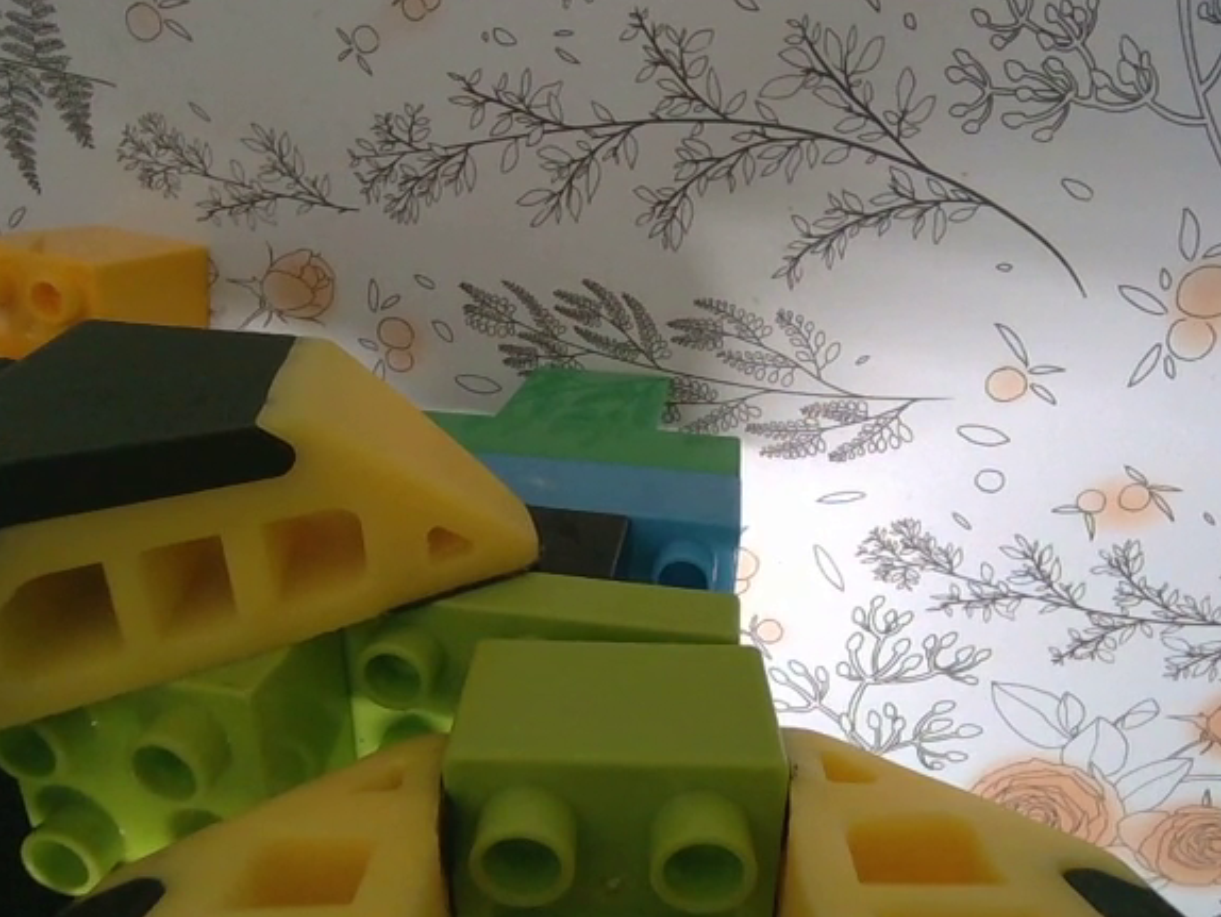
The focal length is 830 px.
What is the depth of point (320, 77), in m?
0.183
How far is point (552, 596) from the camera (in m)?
0.101
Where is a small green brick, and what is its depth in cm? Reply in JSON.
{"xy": [566, 413], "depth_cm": 16.6}
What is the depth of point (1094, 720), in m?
0.206
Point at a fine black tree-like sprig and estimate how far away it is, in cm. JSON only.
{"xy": [1211, 637], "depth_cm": 19.4}
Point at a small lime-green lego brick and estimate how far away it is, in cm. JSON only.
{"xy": [615, 771], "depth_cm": 7.6}
